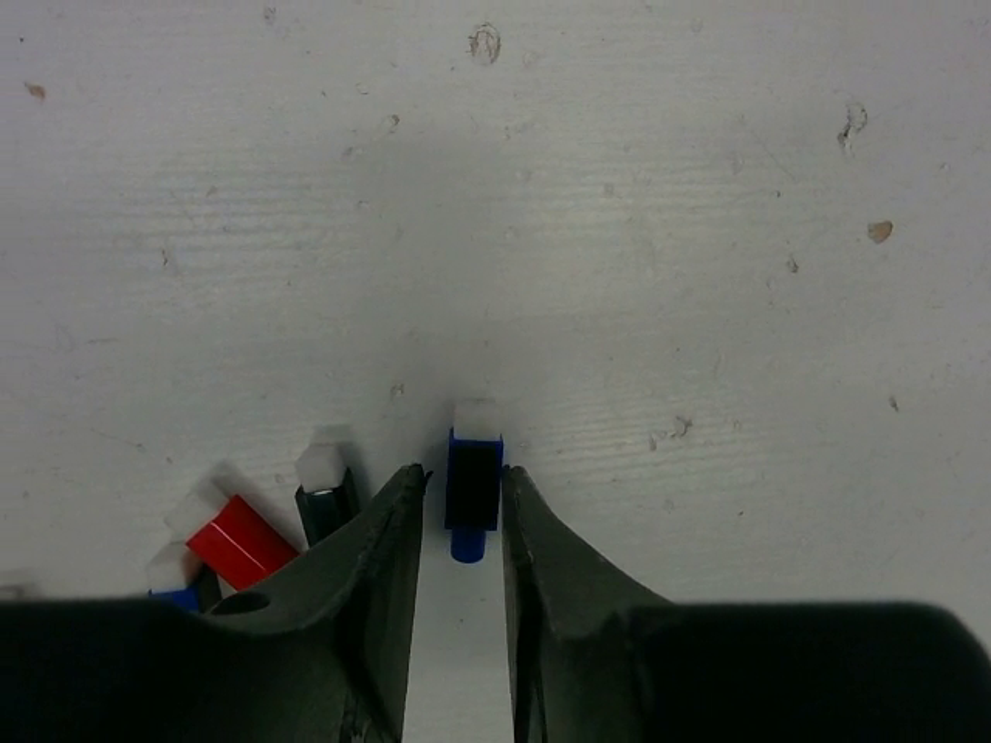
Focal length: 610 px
What's the spacing between the jaw tips and the blue plastic cap seen at [466, 540] (cm)?
Answer:
1.7 centimeters
